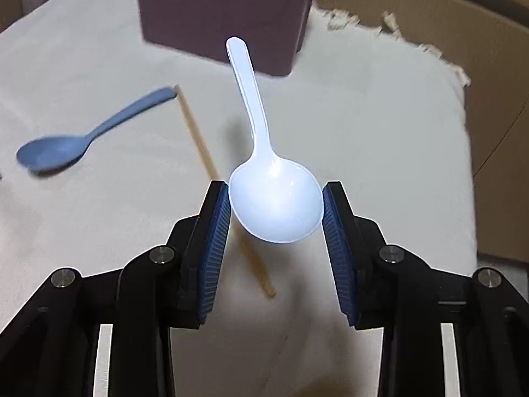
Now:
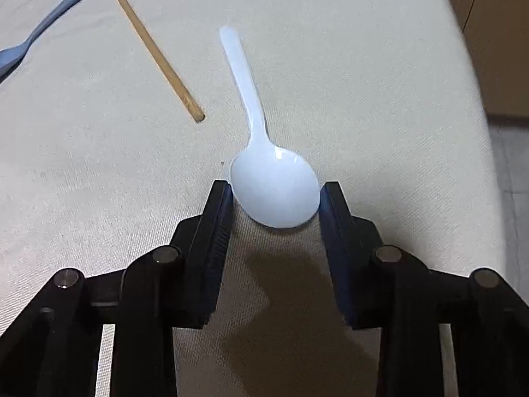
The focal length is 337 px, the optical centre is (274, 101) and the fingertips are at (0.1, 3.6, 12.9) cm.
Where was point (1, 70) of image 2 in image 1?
[59, 163]
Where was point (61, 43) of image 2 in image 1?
[123, 157]
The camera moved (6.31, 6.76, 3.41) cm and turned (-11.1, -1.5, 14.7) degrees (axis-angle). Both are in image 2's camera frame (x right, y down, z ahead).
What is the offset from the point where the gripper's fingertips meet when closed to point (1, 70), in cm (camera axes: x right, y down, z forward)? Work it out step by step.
Same point in image 1: (59, 163)
Lens distortion: too large to triangulate
Depth by eye ≈ 19.5 cm
Right of the camera ≈ -21.0 cm
Down from the camera ≈ -2.4 cm
Offset = (right, down, depth) - fingertips = (-21.0, -2.4, 19.5) - (0.1, 3.6, 12.9) = (-21.1, -6.0, 6.6) cm
Would closing now pinch that exact spot? no
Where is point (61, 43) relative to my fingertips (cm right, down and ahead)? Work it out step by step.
Same point in image 1: (123, 157)
Lens distortion: too large to triangulate
Depth by eye ≈ 21.5 cm
Right of the camera ≈ -16.1 cm
Down from the camera ≈ -4.4 cm
Offset = (right, down, depth) - fingertips = (-16.1, -4.4, 21.5) - (0.1, 3.6, 12.9) = (-16.2, -8.0, 8.6) cm
Would closing now pinch that exact spot? no
